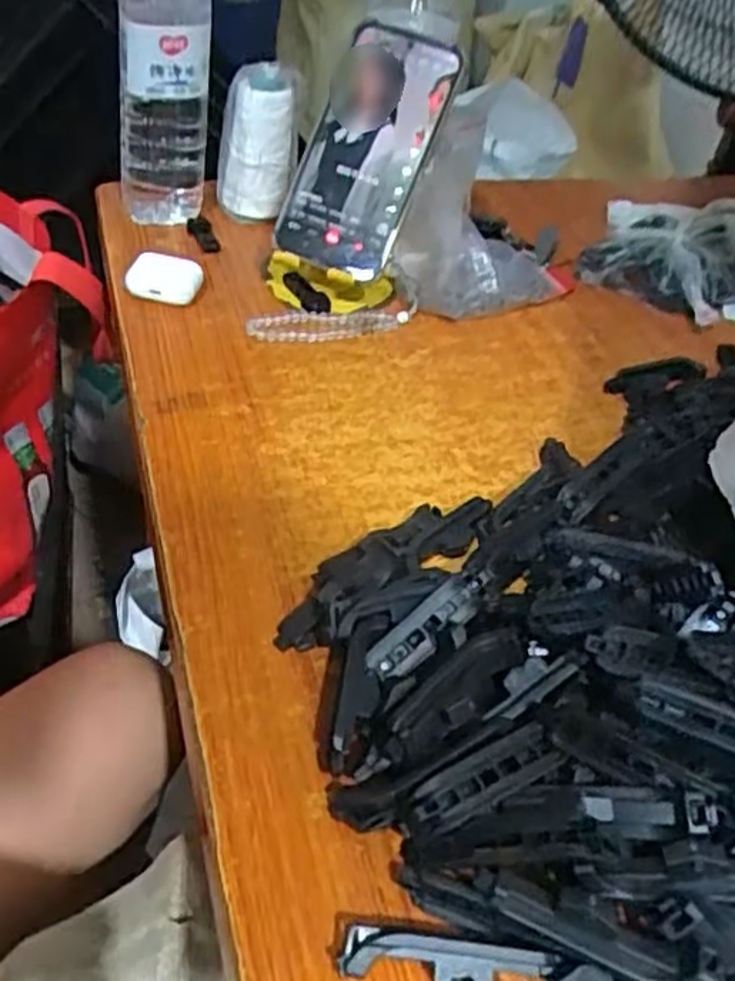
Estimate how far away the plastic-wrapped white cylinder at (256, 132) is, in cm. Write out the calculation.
Endpoints: (263, 61), (253, 222)
Real size ≈ 12.5 cm
Size in the image = √((263 - 253)² + (222 - 61)²) = 161 px
Focal length ≈ 860 px
Depth = focal length · real size / size in the image = 860 · 12.5 / 161 = 66.8 cm
